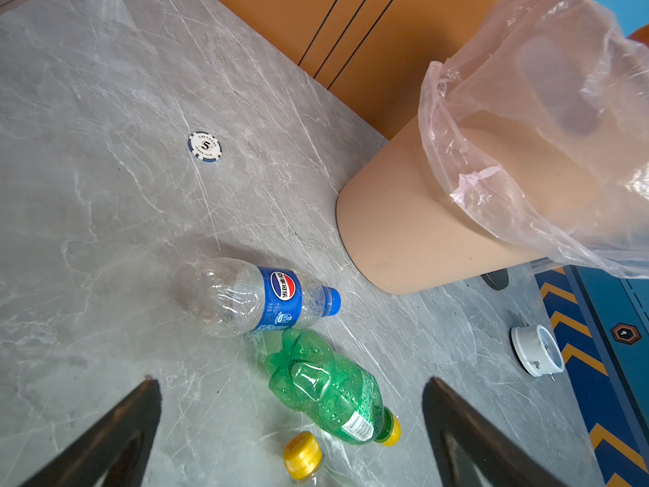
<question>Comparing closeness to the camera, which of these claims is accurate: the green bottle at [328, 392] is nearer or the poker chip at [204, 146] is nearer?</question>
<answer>the green bottle is nearer</answer>
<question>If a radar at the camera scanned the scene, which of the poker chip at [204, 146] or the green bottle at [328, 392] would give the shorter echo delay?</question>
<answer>the green bottle</answer>
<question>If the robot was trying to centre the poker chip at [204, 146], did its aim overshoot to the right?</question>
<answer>yes</answer>
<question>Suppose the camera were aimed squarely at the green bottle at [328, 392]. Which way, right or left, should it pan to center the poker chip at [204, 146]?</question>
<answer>left</answer>
